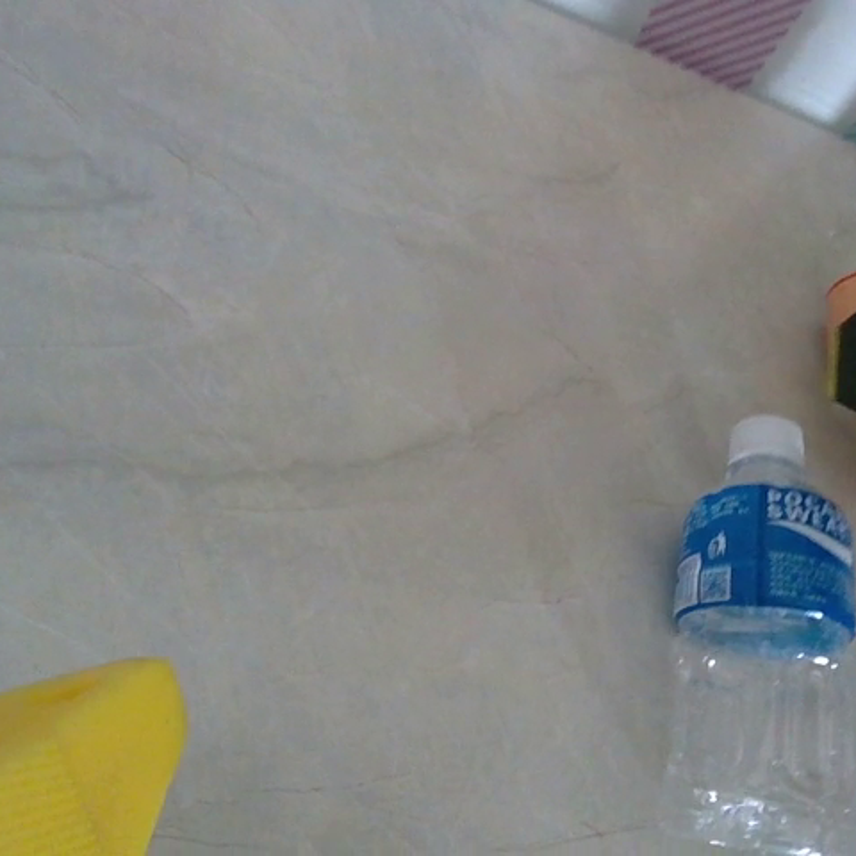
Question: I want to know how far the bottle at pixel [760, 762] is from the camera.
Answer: 268 millimetres.

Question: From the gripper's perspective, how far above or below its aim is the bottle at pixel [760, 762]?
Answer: 160 millimetres down.

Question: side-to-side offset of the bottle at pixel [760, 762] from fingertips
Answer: 90 millimetres to the right.

